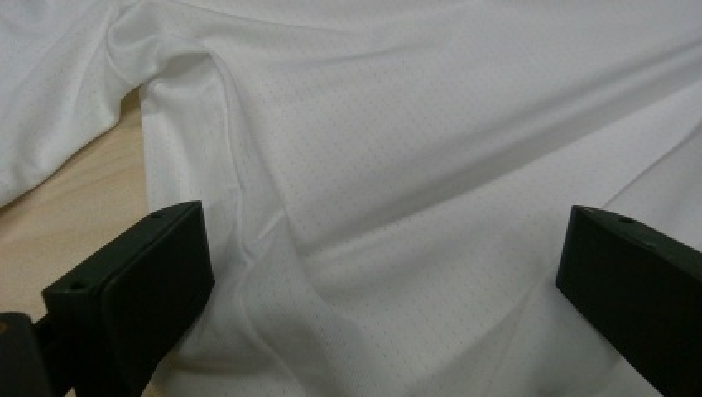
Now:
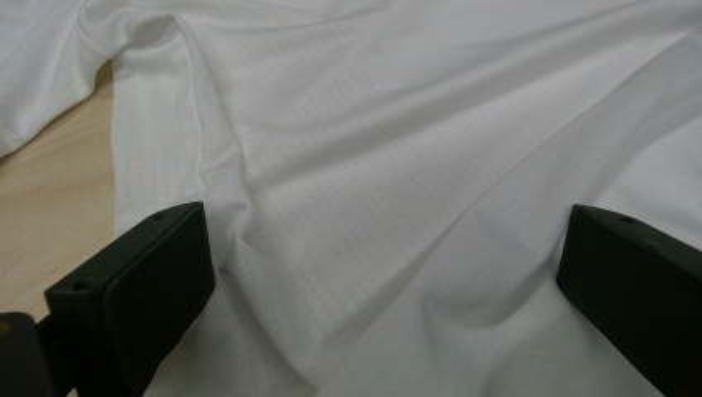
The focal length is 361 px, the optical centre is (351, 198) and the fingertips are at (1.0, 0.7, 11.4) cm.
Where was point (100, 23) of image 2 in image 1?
[128, 47]
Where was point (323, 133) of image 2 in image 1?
[386, 187]
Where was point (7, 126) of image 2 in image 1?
[26, 159]
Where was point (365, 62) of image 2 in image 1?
[424, 105]
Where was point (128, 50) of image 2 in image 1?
[157, 80]
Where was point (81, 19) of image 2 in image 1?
[108, 39]
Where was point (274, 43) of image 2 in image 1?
[322, 79]
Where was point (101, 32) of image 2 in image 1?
[130, 59]
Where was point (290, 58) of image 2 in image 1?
[341, 96]
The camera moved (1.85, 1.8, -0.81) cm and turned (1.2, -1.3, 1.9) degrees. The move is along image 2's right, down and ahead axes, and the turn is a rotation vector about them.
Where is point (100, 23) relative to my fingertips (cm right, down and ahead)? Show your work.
Match in image 1: (128, 47)
Lens distortion: small
Corrected for the turn = (128, 47) rotated by (-1.2, 1.3, -1.9) degrees = (136, 65)
Shift in y = 65 - 23 = 42 px
Pixels from centre = 65 - 198 = -133 px
Depth = (focal length * move down - pixels from centre * move ahead) / shift = (361 * 1.8 - (-133) * (-0.81)) / 42 = (649.8 - 107.73) / 42 = 542.07 / 42 = 12.9 cm
Right of the camera = (x - centre x) * depth / focal length = (100 - 351) * 12.9 / 361 = -9.0 cm
Down from the camera = (y - centre y) * depth / focal length = (23 - 198) * 12.9 / 361 = -6.3 cm
Offset = (right, down, depth) - fingertips = (-9.0, -6.3, 12.9) - (1.0, 0.7, 11.4) = (-10.0, -7.0, 1.5) cm
Between the fingers? no
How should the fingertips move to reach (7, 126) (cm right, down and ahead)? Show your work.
Match in image 1: (26, 159)
Lens distortion: small
Corrected for the turn = (26, 159) rotated by (-1.2, 1.3, -1.9) degrees = (40, 178)
Shift in y = 178 - 126 = 52 px
Pixels from centre = 178 - 198 = -20 px
Depth = (focal length * move down - pixels from centre * move ahead) / shift = (361 * 1.8 - (-20) * (-0.81)) / 52 = (649.8 - 16.2) / 52 = 633.6 / 52 = 12.2 cm
Right of the camera = (x - centre x) * depth / focal length = (7 - 351) * 12.2 / 361 = -11.6 cm
Down from the camera = (y - centre y) * depth / focal length = (126 - 198) * 12.2 / 361 = -2.4 cm
Offset = (right, down, depth) - fingertips = (-11.6, -2.4, 12.2) - (1.0, 0.7, 11.4) = (-12.6, -3.1, 0.8) cm
Between the fingers? no
